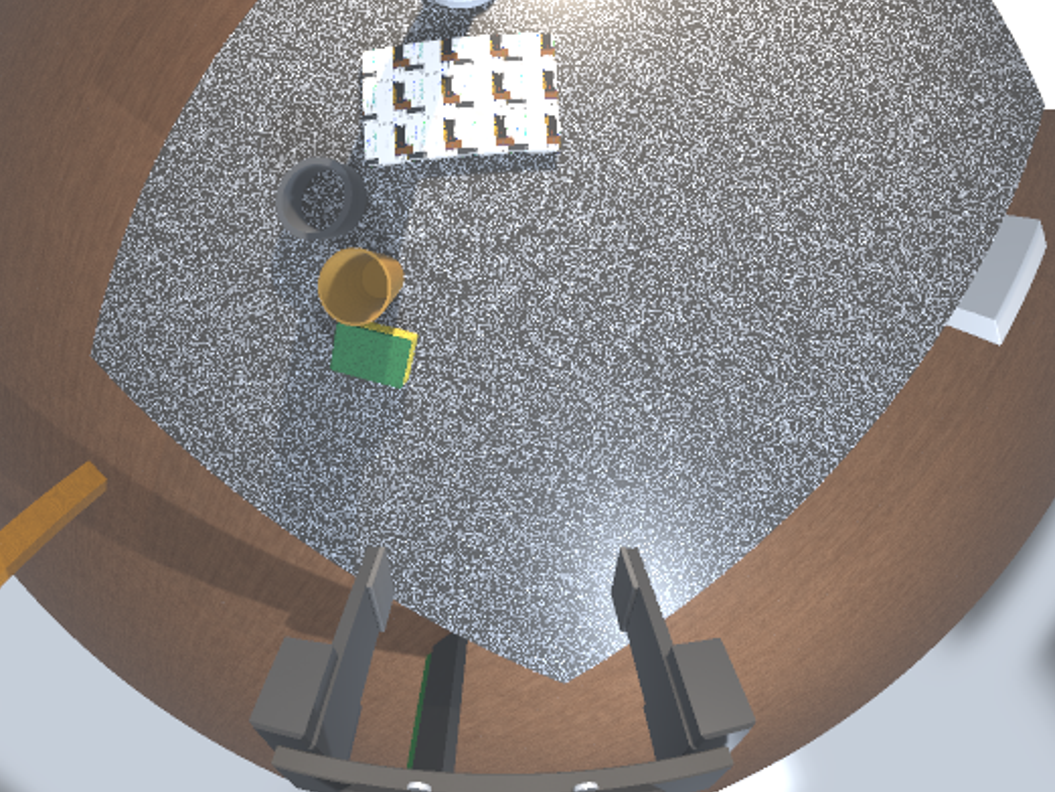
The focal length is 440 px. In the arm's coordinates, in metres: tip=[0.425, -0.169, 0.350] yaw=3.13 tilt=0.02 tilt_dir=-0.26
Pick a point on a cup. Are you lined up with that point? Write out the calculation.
Cup: pixel (359, 284)
Spot straight below the gripper: (510, 331)
Gap right in the image ~ -0.172 m
Gap up in the image ~ 0.059 m
Image right, in the arm's axes = (cos(yaw), sin(yaw)) = (cos(3.13), sin(3.13)) = (-1.000, 0.012)
Image up, in the arm's axes = (-sin(yaw), cos(yaw)) = (-0.012, -1.000)
Move = gap right * image right + gap up * image up = -0.172 * (-1.000, 0.012) + 0.059 * (-0.012, -1.000) = (0.171, -0.061) m
Target = tip + move = (0.425, -0.169) + (0.171, -0.061) = (0.596, -0.230) m
Length of the move = sqrt(0.171**2 + (-0.061)**2) = 0.182 m
Lined up (within 0.02 m)? 0.182 >= 0.02, so no
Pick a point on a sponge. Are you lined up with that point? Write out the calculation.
Sponge: pixel (373, 353)
Spot straight below the gripper: (510, 331)
Gap right in the image ~ -0.152 m
Gap up in the image ~ -0.016 m
Image right, in the arm's axes = (cos(yaw), sin(yaw)) = (cos(3.13), sin(3.13)) = (-1.000, 0.012)
Image up, in the arm's axes = (-sin(yaw), cos(yaw)) = (-0.012, -1.000)
Move = gap right * image right + gap up * image up = -0.152 * (-1.000, 0.012) + (-0.016) * (-0.012, -1.000) = (0.152, 0.014) m
Target = tip + move = (0.425, -0.169) + (0.152, 0.014) = (0.577, -0.155) m
Length of the move = sqrt(0.152**2 + 0.014**2) = 0.153 m
Lined up (within 0.02 m)? 0.153 >= 0.02, so no
